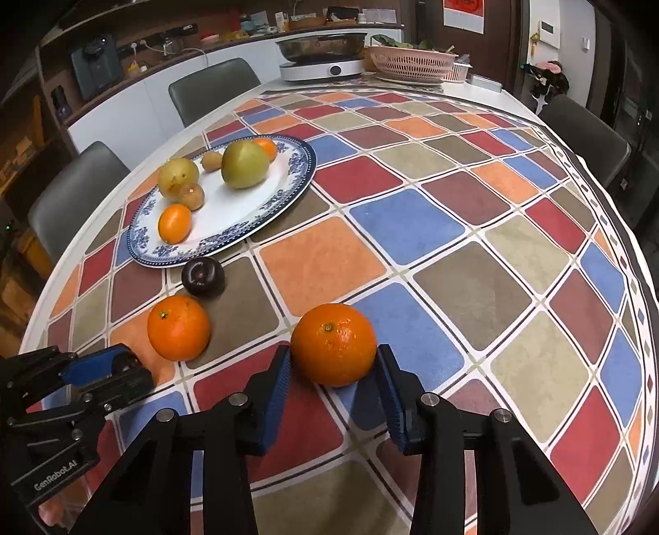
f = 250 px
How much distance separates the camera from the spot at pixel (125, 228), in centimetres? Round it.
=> The distance between the lens and the spot at pixel (125, 228) is 24 centimetres.
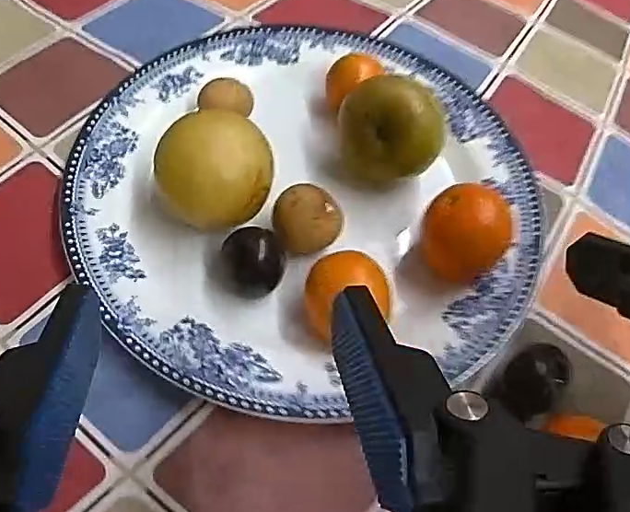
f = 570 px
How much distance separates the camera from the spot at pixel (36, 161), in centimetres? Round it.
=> The distance between the lens and the spot at pixel (36, 161) is 25 centimetres.
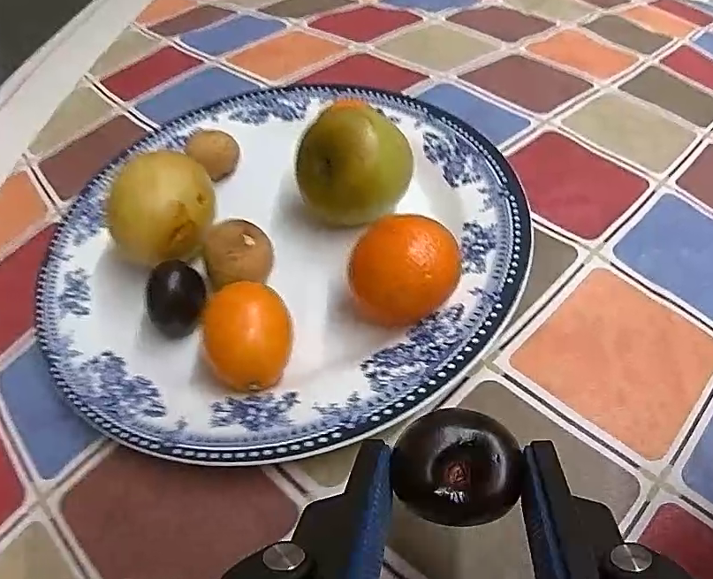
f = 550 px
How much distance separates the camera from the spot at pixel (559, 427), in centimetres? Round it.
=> The distance between the lens and the spot at pixel (559, 427) is 17 centimetres.
